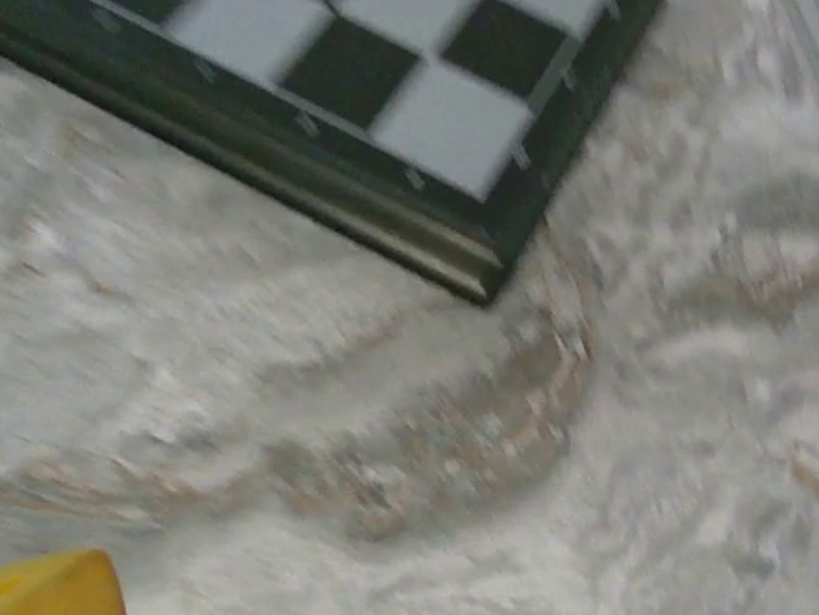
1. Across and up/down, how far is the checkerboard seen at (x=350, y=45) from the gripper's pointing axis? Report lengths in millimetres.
Left: 48 mm, up: 39 mm
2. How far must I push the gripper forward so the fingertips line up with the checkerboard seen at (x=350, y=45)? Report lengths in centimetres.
20.4 cm
